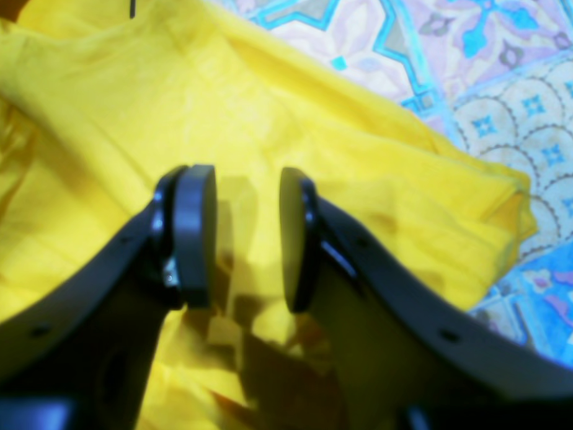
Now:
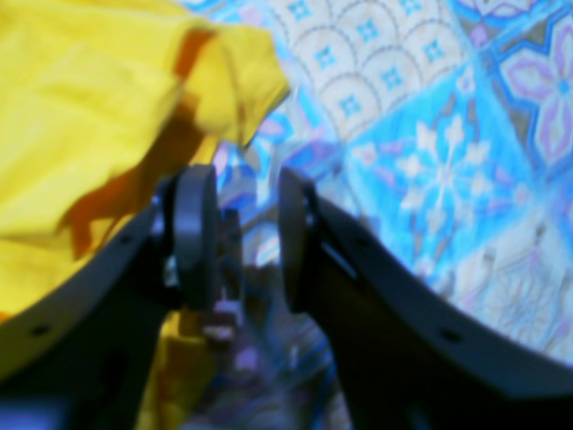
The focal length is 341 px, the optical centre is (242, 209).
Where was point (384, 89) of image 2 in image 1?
[565, 216]
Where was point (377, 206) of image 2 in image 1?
[546, 337]
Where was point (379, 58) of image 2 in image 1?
[563, 184]
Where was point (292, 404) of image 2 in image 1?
out of view
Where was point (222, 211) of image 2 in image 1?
hidden
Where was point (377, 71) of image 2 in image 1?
[559, 197]
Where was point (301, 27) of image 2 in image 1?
[484, 143]
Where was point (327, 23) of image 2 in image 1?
[512, 142]
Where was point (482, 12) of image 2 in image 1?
out of view
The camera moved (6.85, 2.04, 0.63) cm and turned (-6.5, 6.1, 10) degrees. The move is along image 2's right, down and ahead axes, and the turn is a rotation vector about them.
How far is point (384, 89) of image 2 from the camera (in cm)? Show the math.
In image 1: (565, 216)
Lens distortion: small
Corrected for the turn = (565, 216) rotated by (6.5, -6.1, -10) degrees = (499, 129)
Parallax in x = 499 − 384 = 115 px
Pixels from centre = 499 − 242 = 257 px
Depth = (focal length × move right − pixels from centre × move ahead) ÷ parallax = (341 × 6.85 − 257 × 0.63) ÷ 115 = (2335.85 − 161.91) ÷ 115 = 2173.94 ÷ 115 = 18.9 cm
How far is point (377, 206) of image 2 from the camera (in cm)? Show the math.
In image 1: (546, 337)
Lens distortion: small
Corrected for the turn = (546, 337) rotated by (6.5, -6.1, -10) degrees = (492, 241)
Parallax in x = 492 − 377 = 115 px
Pixels from centre = 492 − 242 = 250 px
Depth = (focal length × move right − pixels from centre × move ahead) ÷ parallax = (341 × 6.85 − 250 × 0.63) ÷ 115 = (2335.85 − 157.5) ÷ 115 = 2178.35 ÷ 115 = 18.9 cm
